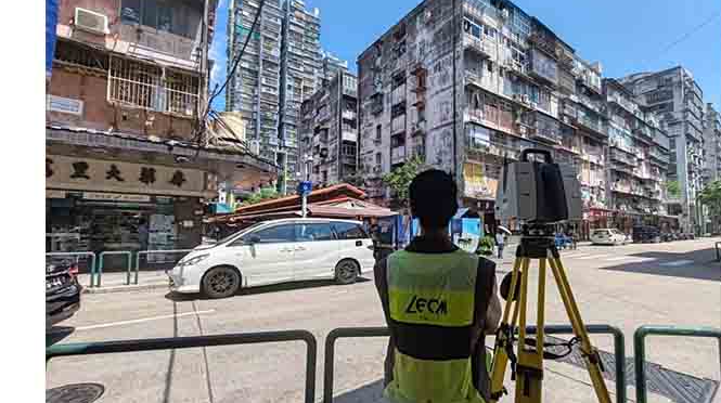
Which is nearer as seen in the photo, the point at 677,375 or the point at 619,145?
the point at 677,375

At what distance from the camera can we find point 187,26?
1419 centimetres

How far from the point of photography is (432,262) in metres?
1.21

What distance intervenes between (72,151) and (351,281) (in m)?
9.22

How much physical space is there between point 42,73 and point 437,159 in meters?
26.4

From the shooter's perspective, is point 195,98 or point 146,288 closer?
point 146,288

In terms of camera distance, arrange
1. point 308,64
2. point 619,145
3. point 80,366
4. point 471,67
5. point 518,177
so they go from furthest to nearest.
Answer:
1. point 308,64
2. point 619,145
3. point 471,67
4. point 80,366
5. point 518,177

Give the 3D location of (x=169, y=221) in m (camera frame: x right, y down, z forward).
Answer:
(-6.78, 0.73, 13.41)

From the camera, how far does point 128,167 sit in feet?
40.7

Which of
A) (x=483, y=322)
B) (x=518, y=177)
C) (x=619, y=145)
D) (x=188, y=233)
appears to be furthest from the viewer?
(x=619, y=145)

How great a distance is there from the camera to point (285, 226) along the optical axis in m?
8.02

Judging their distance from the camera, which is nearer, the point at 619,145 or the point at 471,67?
the point at 471,67

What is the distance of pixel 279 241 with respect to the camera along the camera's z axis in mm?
7985

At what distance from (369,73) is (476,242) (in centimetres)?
2201

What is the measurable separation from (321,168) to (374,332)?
40396 millimetres

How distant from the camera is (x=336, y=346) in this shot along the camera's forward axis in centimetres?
431

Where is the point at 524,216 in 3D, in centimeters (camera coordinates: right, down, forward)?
(77, 7, 163)

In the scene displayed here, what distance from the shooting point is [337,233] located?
345 inches

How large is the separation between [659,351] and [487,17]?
2777 cm

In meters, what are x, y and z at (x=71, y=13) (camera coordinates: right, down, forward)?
(-8.98, -5.85, 12.08)

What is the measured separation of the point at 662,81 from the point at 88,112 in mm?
67897

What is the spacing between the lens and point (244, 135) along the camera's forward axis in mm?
17345

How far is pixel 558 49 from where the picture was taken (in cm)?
3123
